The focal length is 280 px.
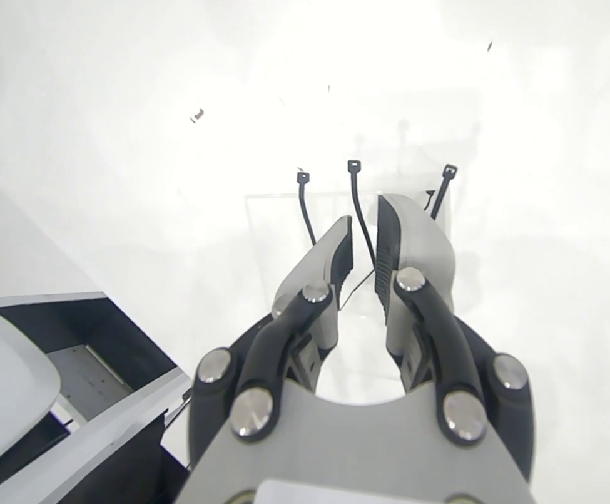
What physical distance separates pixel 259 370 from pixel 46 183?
0.305m

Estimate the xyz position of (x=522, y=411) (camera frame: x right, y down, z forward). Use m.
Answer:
(0.048, 0.035, 0.058)

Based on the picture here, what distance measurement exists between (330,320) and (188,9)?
0.609 feet

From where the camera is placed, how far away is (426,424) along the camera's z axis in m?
0.058

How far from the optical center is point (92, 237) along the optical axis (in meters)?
0.281

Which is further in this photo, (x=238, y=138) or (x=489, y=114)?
(x=238, y=138)

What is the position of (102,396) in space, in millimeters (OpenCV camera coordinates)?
(-340, 243, 613)

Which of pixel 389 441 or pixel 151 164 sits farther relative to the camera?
pixel 151 164

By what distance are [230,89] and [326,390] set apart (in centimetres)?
21.0

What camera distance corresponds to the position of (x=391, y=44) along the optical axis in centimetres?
11.3

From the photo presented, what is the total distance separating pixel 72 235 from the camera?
0.962ft

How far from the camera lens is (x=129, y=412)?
43.5 centimetres

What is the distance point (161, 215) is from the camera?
0.230 m

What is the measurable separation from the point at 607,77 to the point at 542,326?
11.7 cm

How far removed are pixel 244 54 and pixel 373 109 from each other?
0.080 m

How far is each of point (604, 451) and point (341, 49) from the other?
0.253m

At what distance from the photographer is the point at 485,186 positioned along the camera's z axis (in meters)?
0.116

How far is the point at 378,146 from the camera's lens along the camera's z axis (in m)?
0.134

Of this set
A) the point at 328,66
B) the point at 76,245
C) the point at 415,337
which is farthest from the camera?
the point at 76,245

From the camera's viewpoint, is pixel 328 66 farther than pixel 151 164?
No

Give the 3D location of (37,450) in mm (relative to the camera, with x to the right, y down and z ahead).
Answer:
(-243, 181, 345)

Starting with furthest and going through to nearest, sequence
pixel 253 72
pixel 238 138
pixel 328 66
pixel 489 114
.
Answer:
pixel 238 138 → pixel 253 72 → pixel 328 66 → pixel 489 114

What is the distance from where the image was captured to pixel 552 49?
0.085m
